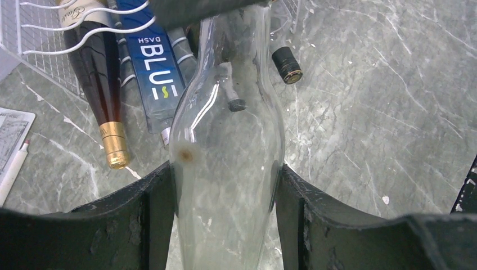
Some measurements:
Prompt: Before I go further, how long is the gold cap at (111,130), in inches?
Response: 2.6 inches.

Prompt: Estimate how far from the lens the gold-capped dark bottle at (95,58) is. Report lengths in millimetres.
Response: 355 millimetres.

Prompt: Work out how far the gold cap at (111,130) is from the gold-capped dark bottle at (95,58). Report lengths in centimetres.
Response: 11.6 centimetres.

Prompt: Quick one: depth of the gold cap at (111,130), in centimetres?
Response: 33.0 centimetres.

